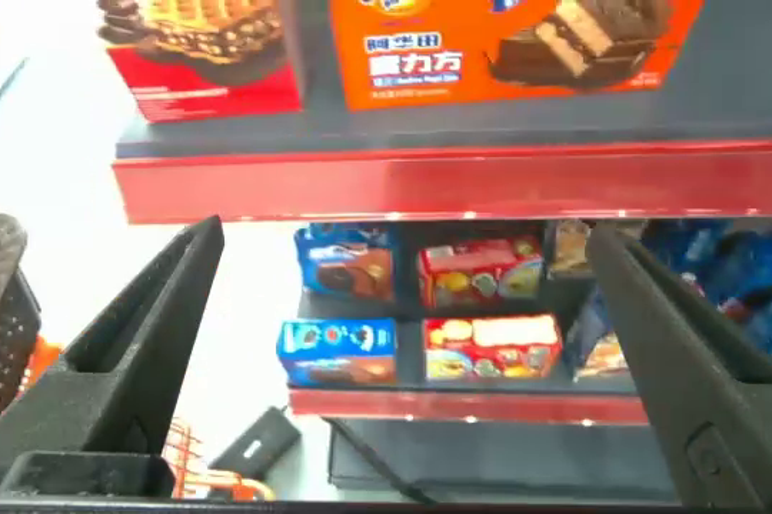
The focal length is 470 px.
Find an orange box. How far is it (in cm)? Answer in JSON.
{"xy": [429, 50], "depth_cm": 24.0}
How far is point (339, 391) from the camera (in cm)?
59.9
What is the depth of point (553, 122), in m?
0.248
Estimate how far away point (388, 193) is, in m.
0.264
